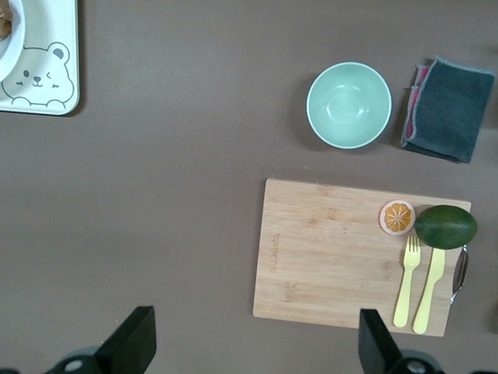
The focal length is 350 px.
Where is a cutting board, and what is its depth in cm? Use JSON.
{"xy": [330, 265], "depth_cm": 57.1}
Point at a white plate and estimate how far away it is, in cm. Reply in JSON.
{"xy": [11, 56], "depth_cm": 54.2}
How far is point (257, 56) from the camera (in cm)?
53.5
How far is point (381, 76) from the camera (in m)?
0.49
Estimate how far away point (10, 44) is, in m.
0.54
